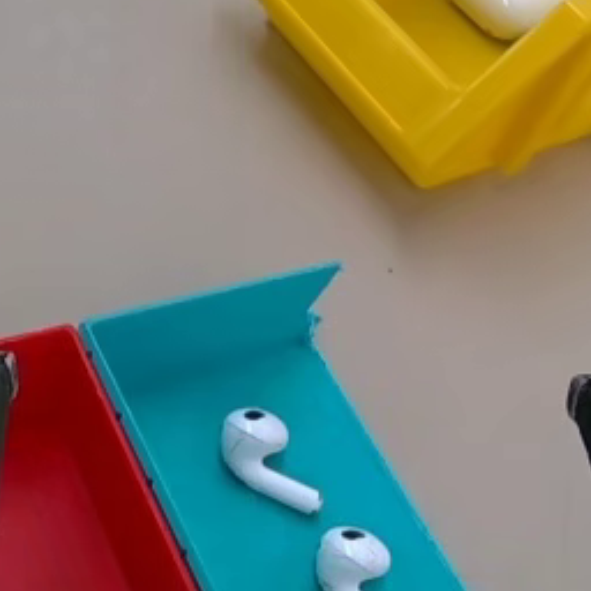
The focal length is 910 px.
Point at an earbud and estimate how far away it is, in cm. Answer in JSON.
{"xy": [257, 435], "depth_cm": 21.4}
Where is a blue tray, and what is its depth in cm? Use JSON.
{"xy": [185, 361], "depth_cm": 22.6}
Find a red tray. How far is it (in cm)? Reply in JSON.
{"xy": [84, 545], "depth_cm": 19.6}
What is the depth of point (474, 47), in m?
0.364
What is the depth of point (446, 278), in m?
0.283
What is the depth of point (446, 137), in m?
0.266
